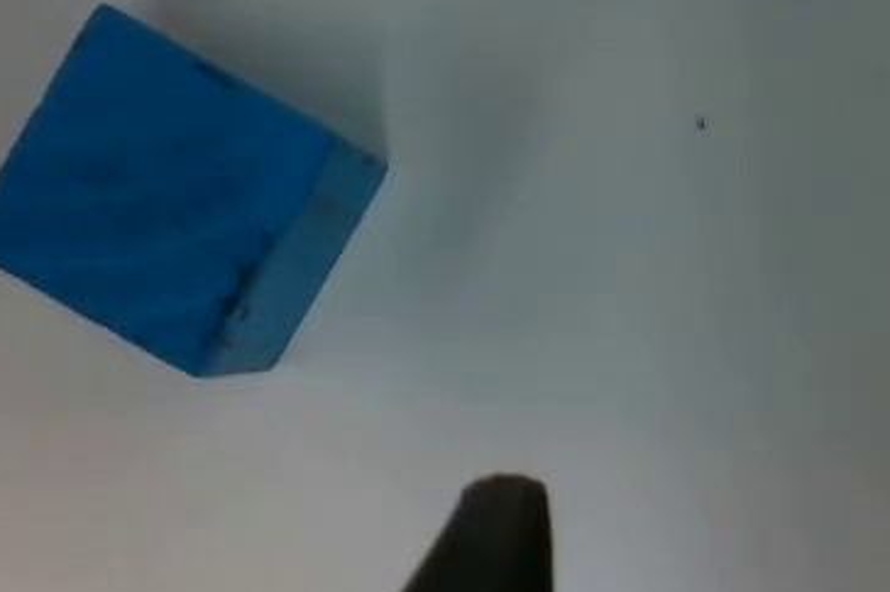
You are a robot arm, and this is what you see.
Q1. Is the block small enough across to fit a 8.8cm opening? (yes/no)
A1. Yes.

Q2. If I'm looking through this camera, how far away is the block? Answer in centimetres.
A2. Approx. 26.1cm.

